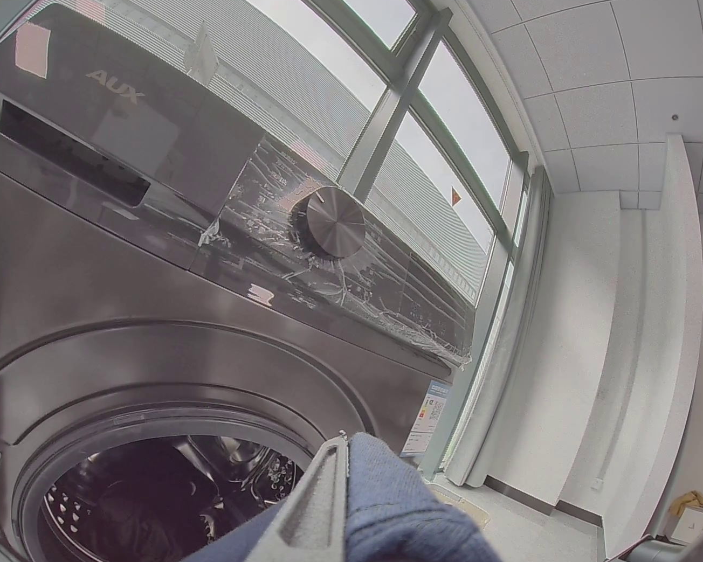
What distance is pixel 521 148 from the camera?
7.290 feet

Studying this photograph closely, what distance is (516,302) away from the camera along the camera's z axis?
2.022 m

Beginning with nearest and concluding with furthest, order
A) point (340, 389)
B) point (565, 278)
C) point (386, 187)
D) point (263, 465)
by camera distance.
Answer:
point (340, 389) → point (263, 465) → point (386, 187) → point (565, 278)

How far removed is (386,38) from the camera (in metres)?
1.246

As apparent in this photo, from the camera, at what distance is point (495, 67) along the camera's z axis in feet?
5.233

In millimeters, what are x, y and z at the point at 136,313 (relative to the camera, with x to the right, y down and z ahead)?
(-136, 19, 149)

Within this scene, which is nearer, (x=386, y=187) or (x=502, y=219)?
(x=386, y=187)

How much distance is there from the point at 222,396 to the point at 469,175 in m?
1.947

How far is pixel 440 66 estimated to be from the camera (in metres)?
1.474

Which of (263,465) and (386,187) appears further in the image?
(386,187)

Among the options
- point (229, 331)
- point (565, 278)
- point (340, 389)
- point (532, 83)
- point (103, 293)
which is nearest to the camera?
point (103, 293)

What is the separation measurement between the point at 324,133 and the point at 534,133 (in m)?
1.951

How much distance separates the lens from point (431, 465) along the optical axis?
1709mm

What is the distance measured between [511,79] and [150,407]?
249.1cm

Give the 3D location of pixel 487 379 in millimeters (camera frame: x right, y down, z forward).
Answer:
(1021, 733, 1904)

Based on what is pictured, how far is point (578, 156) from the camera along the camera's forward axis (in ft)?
6.301

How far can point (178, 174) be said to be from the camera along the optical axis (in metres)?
0.150

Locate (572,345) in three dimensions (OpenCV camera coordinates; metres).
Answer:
(1.792, 0.506, 1.867)

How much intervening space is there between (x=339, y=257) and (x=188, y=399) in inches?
6.23

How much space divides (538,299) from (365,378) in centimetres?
253.4

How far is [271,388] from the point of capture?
0.217 meters

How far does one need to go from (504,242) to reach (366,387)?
2.262m
